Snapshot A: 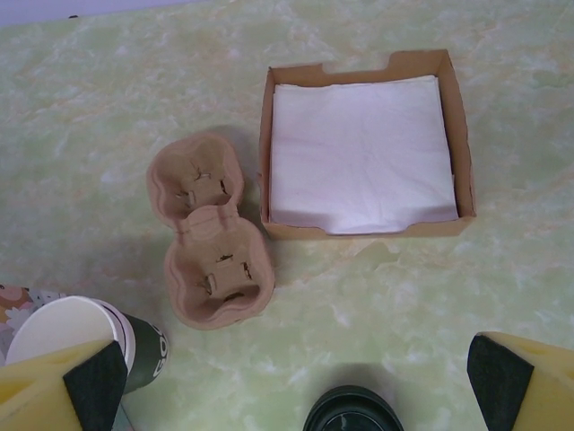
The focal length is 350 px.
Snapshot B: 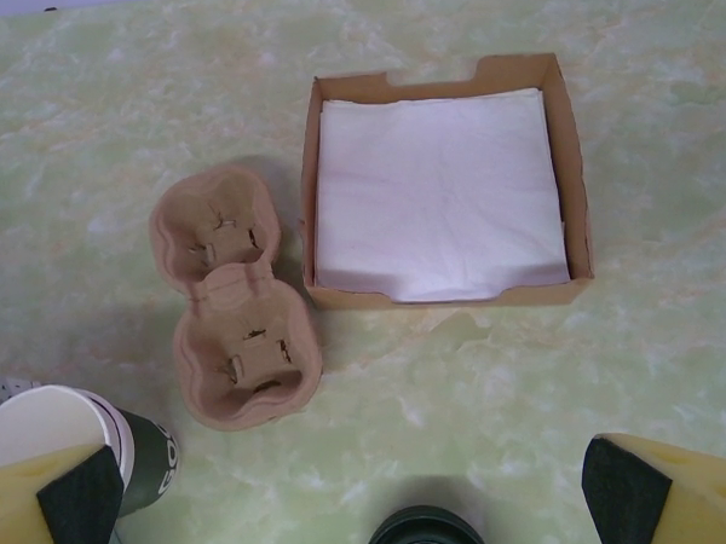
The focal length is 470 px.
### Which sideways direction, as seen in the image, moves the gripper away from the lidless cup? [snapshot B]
Right.

